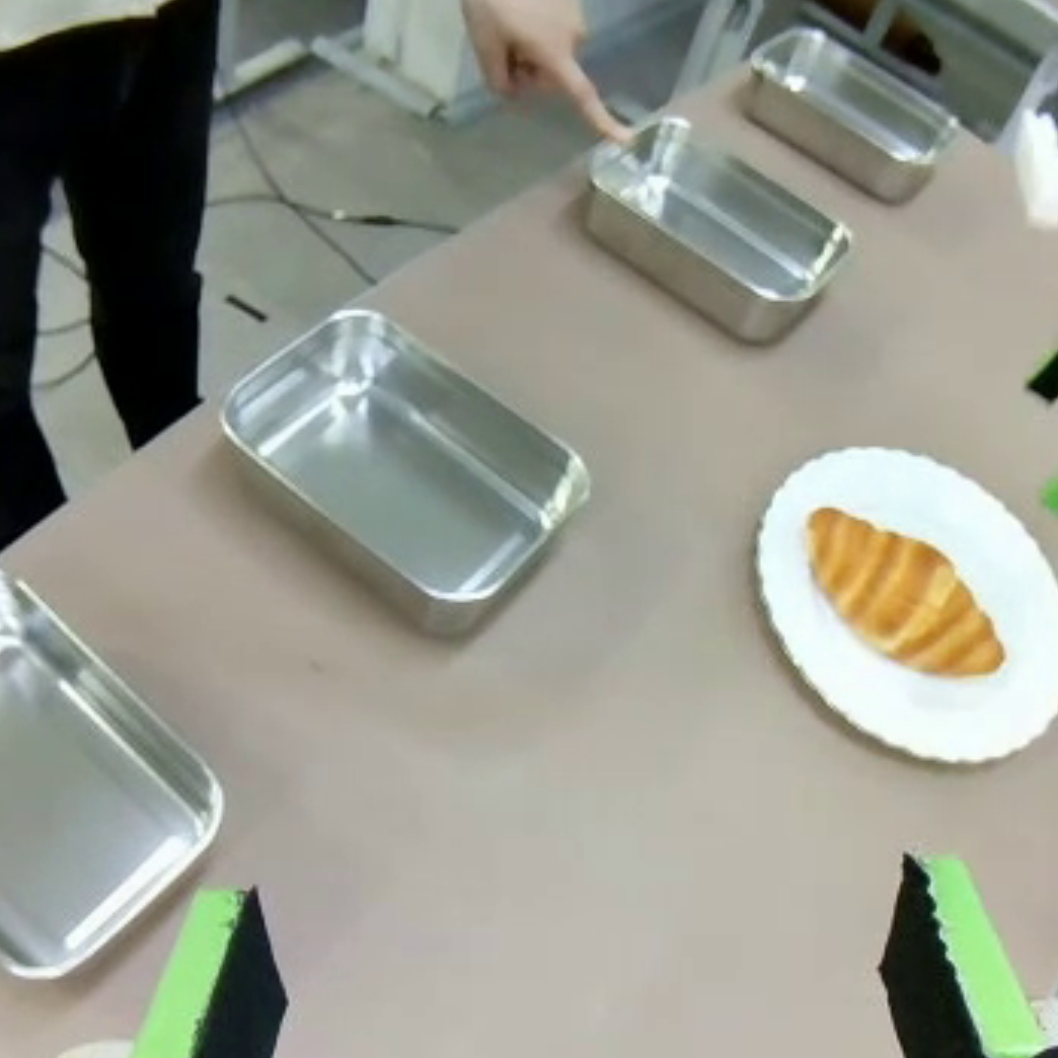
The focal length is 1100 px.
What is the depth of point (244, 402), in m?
0.582
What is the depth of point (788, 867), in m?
0.560
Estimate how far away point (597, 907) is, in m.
0.530
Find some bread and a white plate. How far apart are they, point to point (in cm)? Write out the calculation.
Bread: at (901, 591), depth ≈ 62.2 cm
White plate: at (864, 700), depth ≈ 60.5 cm
Offset across the image ≈ 6.9 cm
Depth offset = 62.2 - 60.5 = 1.7 cm
Total distance = √(offset across the image² + depth offset²) = √(6.9² + 1.7²) = 7.1 cm
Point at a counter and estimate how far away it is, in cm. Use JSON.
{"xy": [560, 776], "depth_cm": 56.3}
